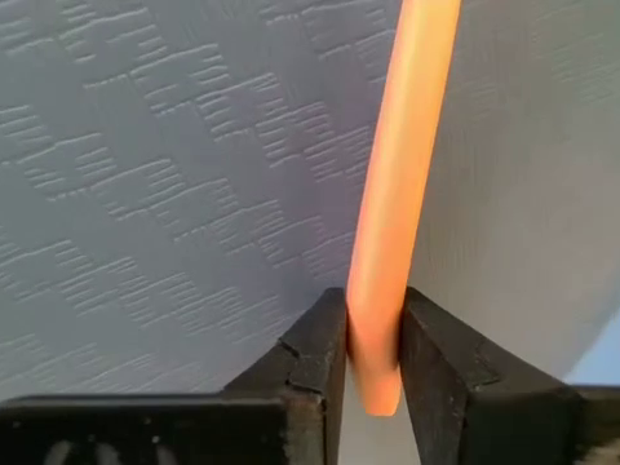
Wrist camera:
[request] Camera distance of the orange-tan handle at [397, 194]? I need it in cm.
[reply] About 8.3 cm.
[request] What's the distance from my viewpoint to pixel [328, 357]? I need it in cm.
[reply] About 6.8 cm.
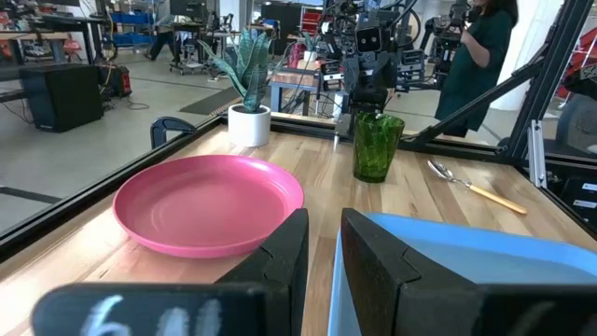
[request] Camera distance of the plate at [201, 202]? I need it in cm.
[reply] About 44.9 cm.
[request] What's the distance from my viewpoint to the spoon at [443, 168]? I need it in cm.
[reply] About 63.3 cm.
